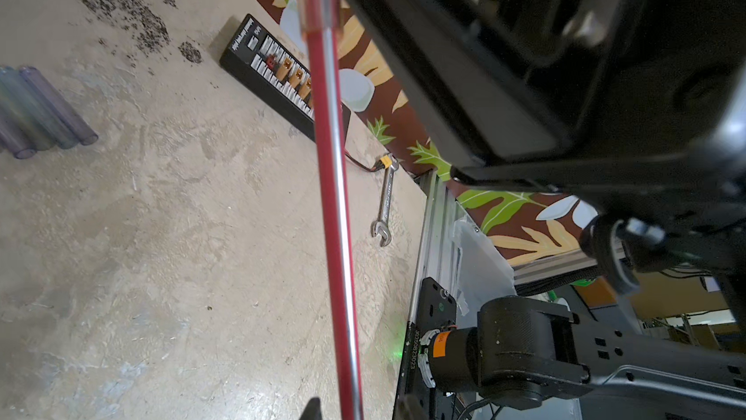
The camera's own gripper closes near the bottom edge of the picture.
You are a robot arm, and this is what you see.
1. vertical offset, wrist-cam image, gripper line to the red pencil seen at (334, 259)
Roughly is fine.
up 6 cm
